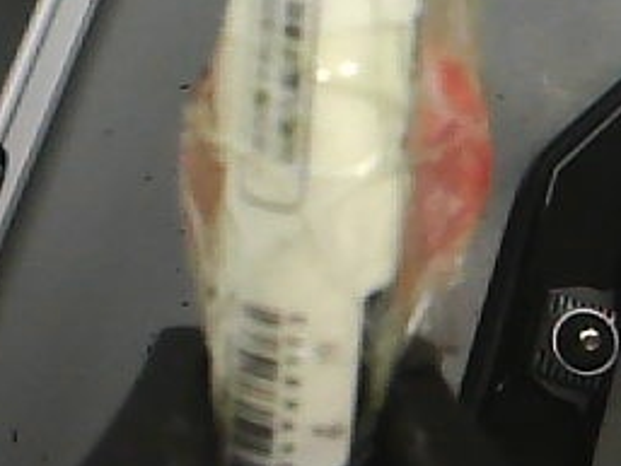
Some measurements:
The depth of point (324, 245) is 4 in.
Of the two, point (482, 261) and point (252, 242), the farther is point (482, 261).
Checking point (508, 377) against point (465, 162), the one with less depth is point (465, 162).
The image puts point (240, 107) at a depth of 4 in.
